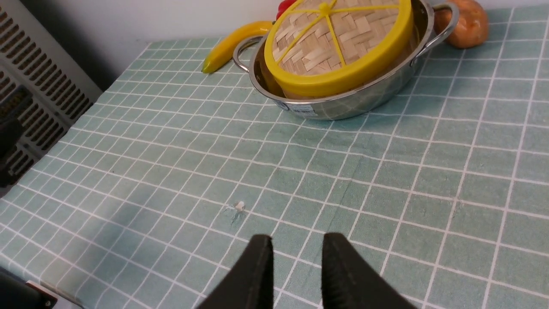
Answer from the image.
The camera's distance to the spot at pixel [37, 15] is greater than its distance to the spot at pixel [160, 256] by 60.4 cm.
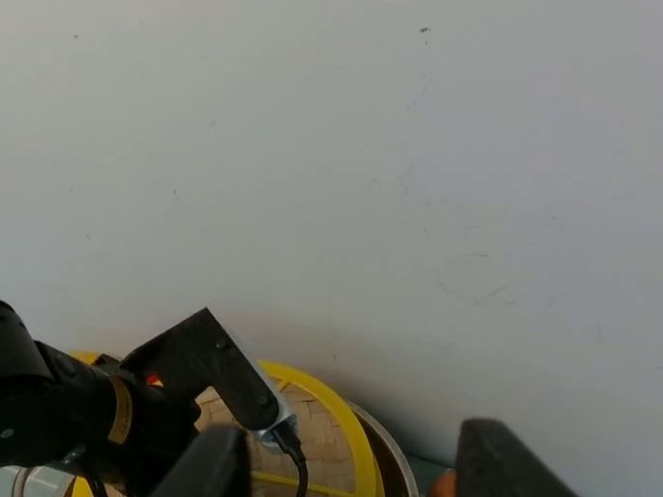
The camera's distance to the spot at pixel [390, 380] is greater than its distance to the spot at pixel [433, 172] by 15.2 cm.
